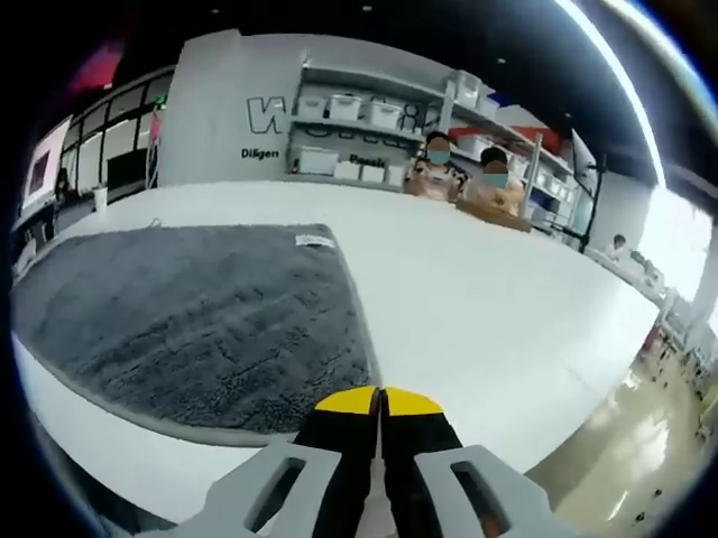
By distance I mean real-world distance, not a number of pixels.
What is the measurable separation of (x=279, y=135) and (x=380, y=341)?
2.828m

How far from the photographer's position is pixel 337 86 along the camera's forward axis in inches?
79.20

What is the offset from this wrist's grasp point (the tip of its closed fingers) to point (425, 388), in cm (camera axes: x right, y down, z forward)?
(2.3, 1.3, 0.7)

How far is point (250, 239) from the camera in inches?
11.67

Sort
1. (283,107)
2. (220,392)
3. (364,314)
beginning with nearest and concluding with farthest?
(220,392)
(364,314)
(283,107)

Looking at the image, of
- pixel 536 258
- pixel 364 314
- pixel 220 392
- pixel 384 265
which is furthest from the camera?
pixel 536 258

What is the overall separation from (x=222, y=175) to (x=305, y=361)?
2958 mm

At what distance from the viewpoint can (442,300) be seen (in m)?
0.236

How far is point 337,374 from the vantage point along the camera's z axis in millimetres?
131

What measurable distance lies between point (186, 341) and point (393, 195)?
99.6 centimetres

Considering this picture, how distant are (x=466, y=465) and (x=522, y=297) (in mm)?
290

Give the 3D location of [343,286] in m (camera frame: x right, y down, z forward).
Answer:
(-0.026, 0.007, 0.224)

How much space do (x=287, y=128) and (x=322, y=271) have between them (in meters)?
2.715

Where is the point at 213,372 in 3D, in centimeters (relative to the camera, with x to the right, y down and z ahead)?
(-9.3, 5.5, 10.9)

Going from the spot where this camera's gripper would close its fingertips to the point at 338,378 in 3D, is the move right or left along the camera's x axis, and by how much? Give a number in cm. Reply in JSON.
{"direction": "left", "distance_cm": 3.1}

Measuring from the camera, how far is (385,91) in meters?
2.073

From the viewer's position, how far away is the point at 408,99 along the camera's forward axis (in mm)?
2241

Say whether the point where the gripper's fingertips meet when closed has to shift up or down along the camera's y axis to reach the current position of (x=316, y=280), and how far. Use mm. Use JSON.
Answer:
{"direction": "up", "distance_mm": 54}

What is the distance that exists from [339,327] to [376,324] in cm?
3.1

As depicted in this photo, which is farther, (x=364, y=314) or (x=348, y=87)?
(x=348, y=87)

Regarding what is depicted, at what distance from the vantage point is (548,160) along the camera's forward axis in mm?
2709

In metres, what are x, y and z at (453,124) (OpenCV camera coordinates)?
(1.095, -2.057, 2.540)

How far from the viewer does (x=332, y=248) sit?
0.307 metres

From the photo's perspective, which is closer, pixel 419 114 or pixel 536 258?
pixel 536 258

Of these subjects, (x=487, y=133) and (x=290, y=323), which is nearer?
(x=290, y=323)

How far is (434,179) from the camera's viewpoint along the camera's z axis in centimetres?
150.5

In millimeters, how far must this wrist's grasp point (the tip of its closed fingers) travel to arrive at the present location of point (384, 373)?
14
